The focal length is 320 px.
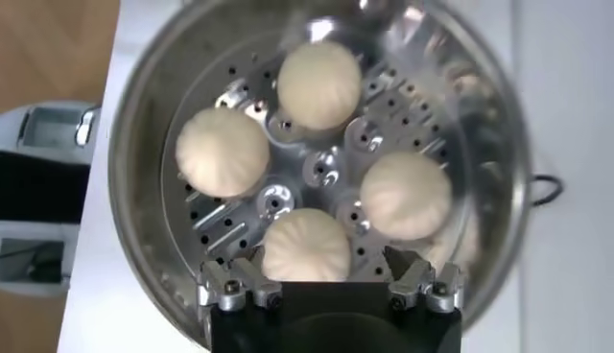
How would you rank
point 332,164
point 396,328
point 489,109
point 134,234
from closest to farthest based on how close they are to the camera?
1. point 396,328
2. point 134,234
3. point 489,109
4. point 332,164

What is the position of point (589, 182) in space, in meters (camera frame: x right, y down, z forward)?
(0.381, 0.007, 0.425)

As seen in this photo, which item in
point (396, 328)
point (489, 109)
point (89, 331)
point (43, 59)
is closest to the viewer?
point (396, 328)

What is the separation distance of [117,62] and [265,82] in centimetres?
28.0

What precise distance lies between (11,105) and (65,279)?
2.448 feet

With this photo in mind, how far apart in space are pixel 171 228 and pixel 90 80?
1.216 meters

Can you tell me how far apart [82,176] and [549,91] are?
107.3cm

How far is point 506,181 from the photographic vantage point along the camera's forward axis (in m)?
0.233

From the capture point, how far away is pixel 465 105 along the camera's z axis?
27.2 cm

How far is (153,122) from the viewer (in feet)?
0.819

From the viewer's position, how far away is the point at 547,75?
44.4 cm

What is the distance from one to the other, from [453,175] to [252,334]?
0.234 m

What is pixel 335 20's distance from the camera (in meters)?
0.292

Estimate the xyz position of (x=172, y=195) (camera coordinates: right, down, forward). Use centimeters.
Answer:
(-12.0, 1.5, 27.2)

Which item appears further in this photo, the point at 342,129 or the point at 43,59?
the point at 43,59

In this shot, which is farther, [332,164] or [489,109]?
[332,164]

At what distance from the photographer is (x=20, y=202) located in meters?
0.743

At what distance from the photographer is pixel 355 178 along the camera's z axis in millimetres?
288

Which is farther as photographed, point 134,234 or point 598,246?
point 598,246

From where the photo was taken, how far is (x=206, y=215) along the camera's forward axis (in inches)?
10.82

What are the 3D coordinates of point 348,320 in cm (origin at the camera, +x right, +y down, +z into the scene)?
(1.7, 6.3, 13.7)

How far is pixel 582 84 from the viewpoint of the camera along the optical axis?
443mm

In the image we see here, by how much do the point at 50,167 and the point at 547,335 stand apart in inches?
42.55
